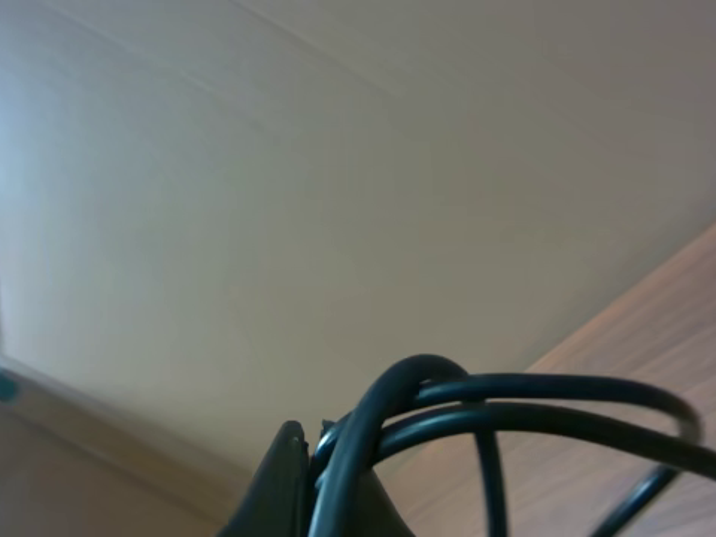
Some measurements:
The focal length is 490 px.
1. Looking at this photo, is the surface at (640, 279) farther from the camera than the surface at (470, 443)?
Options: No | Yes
No
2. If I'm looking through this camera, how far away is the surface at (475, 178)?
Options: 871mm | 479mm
479mm
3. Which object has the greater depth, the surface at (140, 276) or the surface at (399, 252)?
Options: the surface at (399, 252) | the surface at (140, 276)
the surface at (140, 276)
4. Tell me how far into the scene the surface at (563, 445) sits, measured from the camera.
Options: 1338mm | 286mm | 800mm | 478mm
478mm
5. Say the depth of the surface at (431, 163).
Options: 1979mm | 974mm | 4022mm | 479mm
479mm
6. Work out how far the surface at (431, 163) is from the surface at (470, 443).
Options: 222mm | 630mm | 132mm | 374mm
374mm
